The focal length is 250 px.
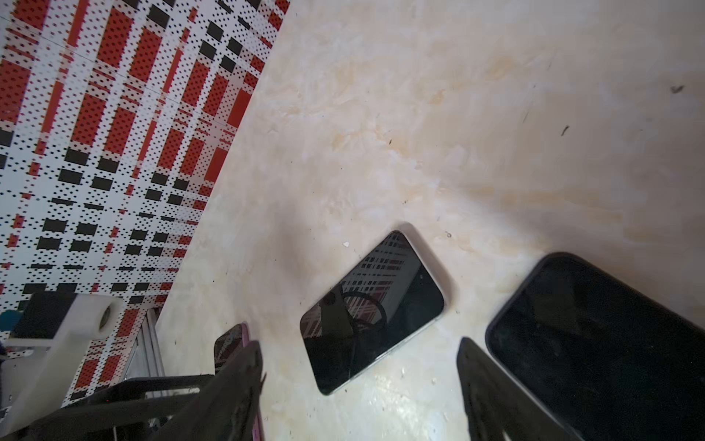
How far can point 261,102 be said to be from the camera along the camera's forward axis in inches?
15.71

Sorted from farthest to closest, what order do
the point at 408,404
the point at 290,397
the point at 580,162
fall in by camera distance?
1. the point at 290,397
2. the point at 408,404
3. the point at 580,162

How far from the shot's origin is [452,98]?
0.676 ft

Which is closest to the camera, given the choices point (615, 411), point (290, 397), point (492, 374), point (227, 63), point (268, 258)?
point (492, 374)

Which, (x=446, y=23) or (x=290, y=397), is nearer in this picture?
(x=446, y=23)

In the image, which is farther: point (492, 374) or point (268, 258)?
point (268, 258)

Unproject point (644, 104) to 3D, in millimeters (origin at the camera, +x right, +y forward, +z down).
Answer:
(161, 138, -58)

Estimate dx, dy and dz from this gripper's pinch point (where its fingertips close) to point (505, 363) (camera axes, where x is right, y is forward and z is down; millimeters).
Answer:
(90, 53, 32)

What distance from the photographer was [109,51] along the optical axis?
0.342 m

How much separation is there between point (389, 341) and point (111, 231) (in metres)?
0.520

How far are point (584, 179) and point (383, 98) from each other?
0.576 feet

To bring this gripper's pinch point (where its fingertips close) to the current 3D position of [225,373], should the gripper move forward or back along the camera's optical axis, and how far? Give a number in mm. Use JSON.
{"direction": "back", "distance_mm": 20}

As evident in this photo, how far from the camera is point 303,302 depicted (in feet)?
0.872

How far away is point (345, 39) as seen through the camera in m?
0.303

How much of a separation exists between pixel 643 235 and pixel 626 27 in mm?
118

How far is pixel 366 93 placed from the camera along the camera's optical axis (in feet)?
0.874

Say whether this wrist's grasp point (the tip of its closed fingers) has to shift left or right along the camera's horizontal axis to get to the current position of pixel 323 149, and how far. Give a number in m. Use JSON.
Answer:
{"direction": "left", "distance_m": 0.038}

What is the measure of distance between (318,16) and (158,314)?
626 millimetres

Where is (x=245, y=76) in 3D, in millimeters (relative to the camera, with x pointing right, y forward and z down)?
(-210, 466, -246)

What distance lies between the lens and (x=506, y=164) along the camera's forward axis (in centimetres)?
17.3

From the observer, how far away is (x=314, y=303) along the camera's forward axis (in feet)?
0.842

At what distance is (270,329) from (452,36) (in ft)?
1.109

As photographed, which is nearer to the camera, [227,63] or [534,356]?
[534,356]

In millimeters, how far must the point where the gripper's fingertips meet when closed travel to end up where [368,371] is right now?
133

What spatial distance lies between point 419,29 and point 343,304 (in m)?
0.255

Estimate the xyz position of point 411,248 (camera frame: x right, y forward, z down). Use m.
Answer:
(0.043, 0.194, 0.025)

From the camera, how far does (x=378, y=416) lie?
0.195 m
